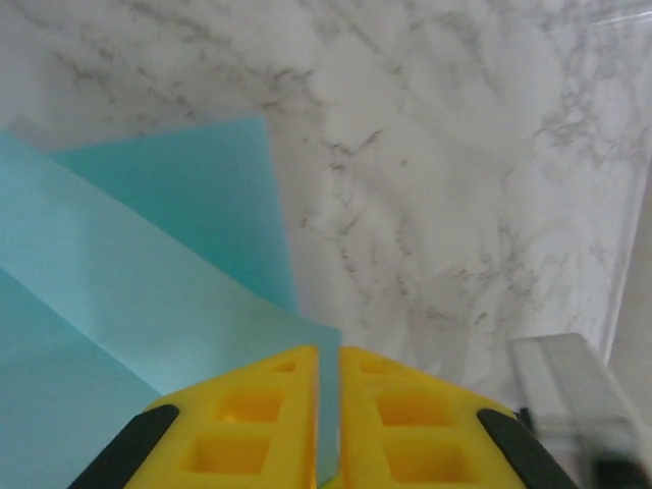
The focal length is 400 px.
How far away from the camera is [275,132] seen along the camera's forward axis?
0.127 m

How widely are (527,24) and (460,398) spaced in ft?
0.796

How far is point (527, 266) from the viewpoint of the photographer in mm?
287

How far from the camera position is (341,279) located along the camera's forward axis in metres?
0.158

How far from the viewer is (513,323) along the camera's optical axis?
287mm

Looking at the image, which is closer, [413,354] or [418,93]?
[418,93]

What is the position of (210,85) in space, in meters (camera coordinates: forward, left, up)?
(0.110, 0.032, 0.044)

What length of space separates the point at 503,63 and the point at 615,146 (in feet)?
0.863

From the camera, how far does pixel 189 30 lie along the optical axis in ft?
0.342

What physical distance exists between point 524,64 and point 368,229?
0.158 metres

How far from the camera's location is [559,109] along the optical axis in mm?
283

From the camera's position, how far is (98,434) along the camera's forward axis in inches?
4.13

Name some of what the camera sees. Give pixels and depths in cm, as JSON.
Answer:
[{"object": "plane", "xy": [153, 276], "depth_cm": 10.6}]

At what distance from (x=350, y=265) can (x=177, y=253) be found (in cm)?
7.2

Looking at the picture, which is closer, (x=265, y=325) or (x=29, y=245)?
(x=29, y=245)

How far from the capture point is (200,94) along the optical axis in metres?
0.109

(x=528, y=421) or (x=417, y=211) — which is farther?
(x=417, y=211)

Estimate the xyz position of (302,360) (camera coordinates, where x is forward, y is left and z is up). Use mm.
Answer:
(81, 5, -24)
